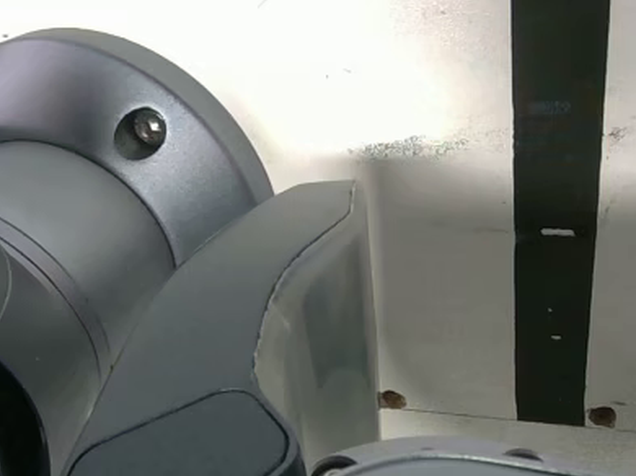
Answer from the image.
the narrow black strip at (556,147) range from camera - 5.8 inches.
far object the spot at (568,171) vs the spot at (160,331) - The spot at (568,171).
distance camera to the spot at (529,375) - 7.2 inches.
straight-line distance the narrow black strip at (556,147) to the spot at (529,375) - 2.9 inches.
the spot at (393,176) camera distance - 6.4 inches.
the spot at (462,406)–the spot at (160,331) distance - 5.4 inches.
